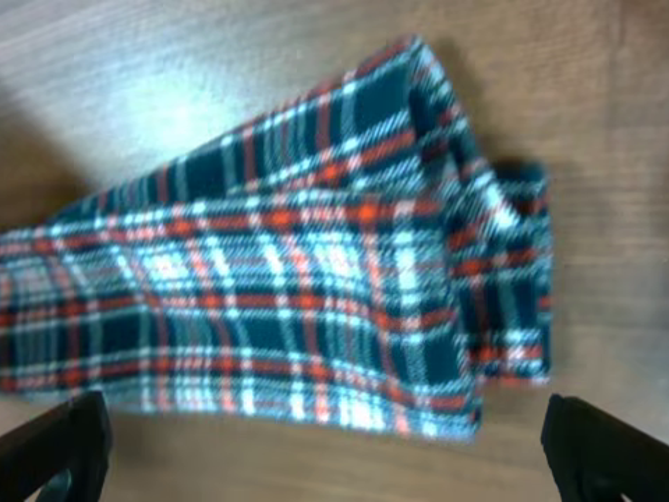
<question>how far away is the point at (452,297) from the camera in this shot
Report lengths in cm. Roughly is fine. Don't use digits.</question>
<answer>fifteen centimetres</answer>
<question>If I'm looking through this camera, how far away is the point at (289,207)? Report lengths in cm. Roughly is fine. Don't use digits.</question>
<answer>sixteen centimetres</answer>
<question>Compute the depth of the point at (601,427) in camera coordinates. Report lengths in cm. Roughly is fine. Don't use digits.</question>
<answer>eight centimetres</answer>
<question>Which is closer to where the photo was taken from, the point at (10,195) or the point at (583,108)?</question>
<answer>the point at (583,108)</answer>
